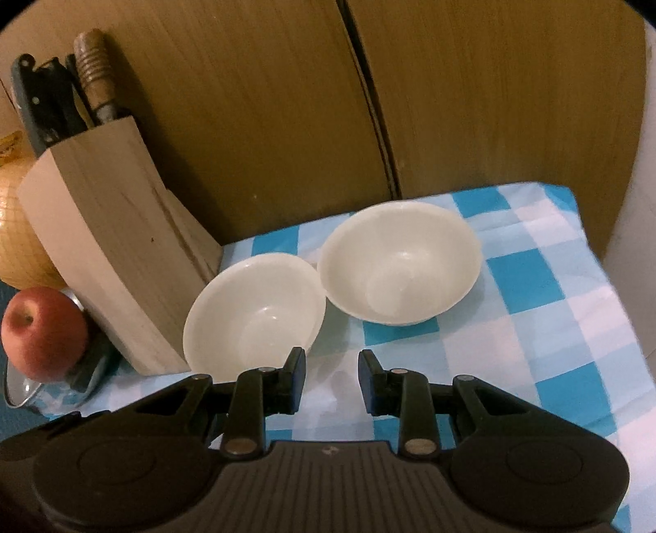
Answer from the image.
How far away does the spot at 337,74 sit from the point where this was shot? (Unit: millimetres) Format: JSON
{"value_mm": 216}
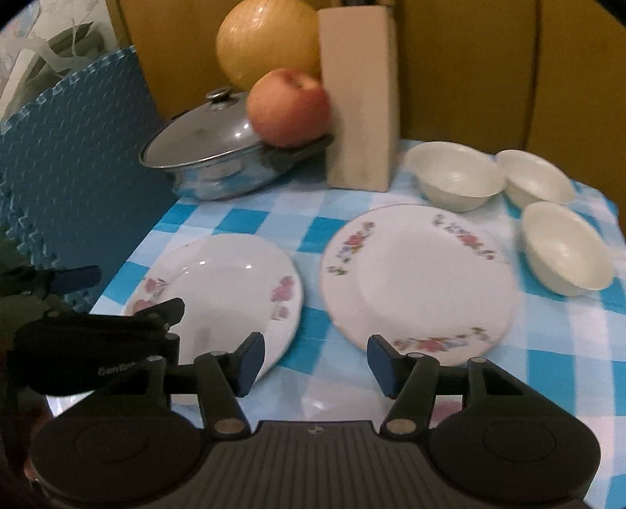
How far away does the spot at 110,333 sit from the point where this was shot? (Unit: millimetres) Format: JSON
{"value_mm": 117}
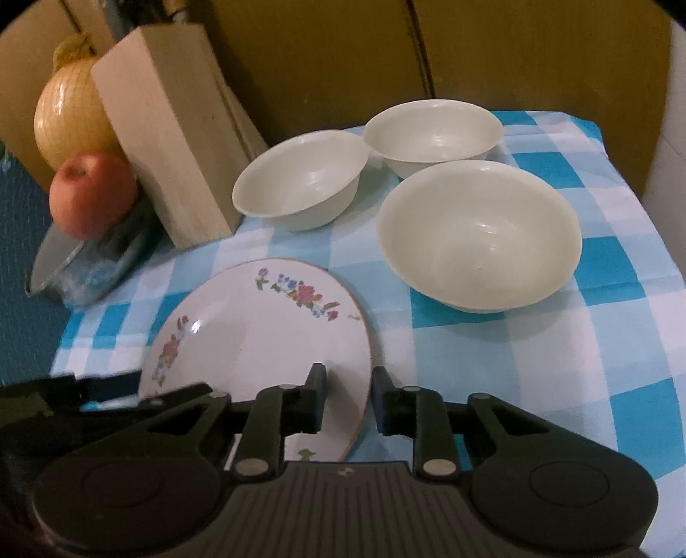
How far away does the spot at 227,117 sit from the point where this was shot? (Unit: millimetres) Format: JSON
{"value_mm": 273}
